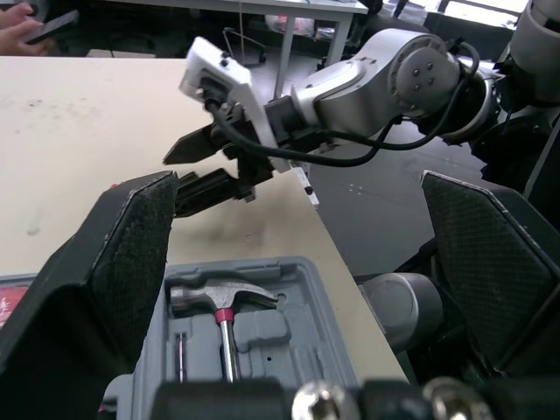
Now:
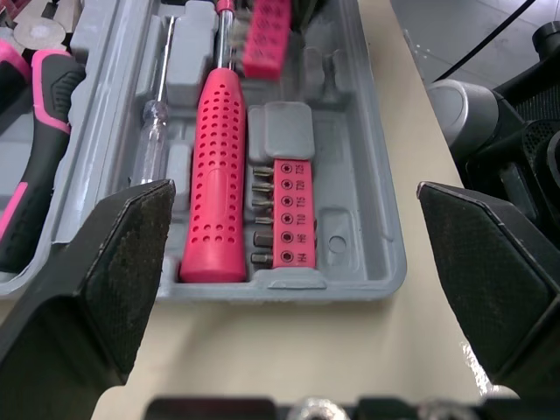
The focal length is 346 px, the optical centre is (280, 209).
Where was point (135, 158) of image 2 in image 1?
out of view
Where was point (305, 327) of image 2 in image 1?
out of view
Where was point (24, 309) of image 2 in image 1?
on the gripper
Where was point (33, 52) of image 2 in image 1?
out of view
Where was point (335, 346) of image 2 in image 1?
out of view
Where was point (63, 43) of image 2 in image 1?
out of view
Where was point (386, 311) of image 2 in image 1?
out of view
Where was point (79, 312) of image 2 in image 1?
on the gripper
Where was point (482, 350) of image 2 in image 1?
on the gripper
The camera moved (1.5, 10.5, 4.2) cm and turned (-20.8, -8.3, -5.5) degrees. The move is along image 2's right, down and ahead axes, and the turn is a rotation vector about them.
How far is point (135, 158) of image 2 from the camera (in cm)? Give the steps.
Match in image 1: out of view, so can't triangulate
Estimated depth ≈ 14.2 cm
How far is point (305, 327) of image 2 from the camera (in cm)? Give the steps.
Match in image 1: out of view, so can't triangulate
Estimated depth ≈ 13.1 cm
